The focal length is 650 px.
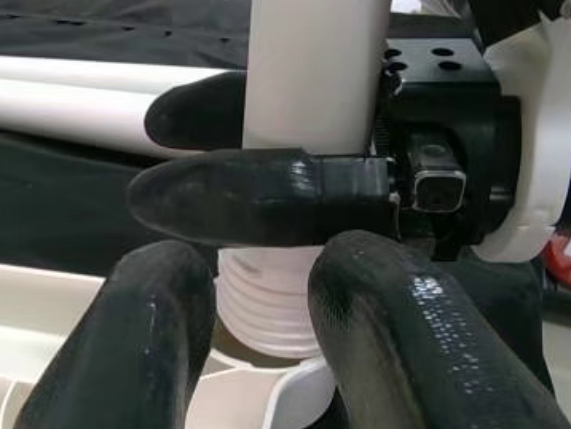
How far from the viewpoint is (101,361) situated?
6.3cm

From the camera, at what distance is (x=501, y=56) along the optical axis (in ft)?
0.590

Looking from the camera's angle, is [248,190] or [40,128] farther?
[40,128]

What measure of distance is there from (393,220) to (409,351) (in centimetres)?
11.1

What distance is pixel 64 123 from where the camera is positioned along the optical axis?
0.383 meters

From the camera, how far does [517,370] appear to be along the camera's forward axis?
6.6cm

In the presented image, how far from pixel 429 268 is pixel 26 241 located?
0.270 m

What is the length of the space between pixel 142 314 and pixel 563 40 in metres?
0.133

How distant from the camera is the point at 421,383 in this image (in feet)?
0.210

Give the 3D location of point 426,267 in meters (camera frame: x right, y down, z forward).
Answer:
(0.017, 0.006, 0.081)

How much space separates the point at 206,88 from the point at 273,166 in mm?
74

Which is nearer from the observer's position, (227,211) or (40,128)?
(227,211)

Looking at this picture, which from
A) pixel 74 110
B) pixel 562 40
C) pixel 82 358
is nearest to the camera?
pixel 82 358

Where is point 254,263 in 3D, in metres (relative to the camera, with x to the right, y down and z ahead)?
(-0.010, 0.015, 0.196)

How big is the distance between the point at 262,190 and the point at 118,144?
0.234 meters

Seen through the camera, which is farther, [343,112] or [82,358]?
[343,112]

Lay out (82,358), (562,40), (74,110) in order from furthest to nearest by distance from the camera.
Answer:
(74,110), (562,40), (82,358)

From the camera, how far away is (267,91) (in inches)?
7.05

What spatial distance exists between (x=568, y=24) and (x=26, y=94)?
324 millimetres

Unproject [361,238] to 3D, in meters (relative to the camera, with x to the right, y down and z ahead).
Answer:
(0.011, 0.004, 0.096)

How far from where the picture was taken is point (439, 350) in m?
0.066

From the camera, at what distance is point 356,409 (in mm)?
79

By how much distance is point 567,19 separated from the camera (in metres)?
0.158
